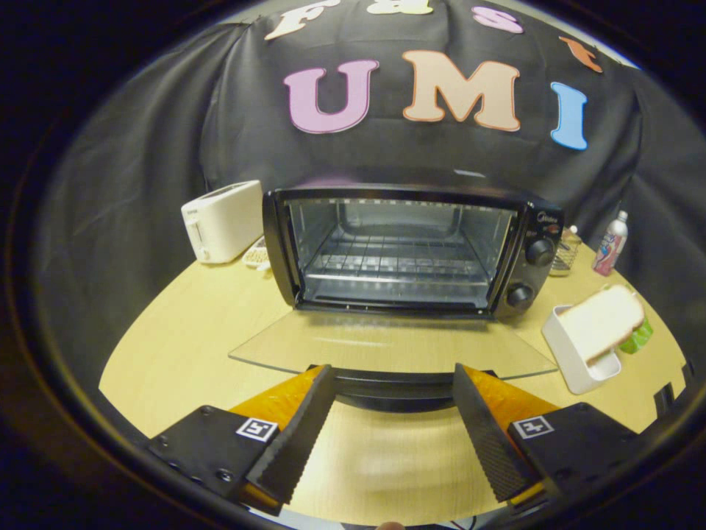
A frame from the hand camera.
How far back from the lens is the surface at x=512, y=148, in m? 0.532 meters
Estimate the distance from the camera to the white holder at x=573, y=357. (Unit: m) 0.172 meters
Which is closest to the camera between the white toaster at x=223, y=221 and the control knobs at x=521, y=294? the control knobs
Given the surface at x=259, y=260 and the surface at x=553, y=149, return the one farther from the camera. the surface at x=553, y=149
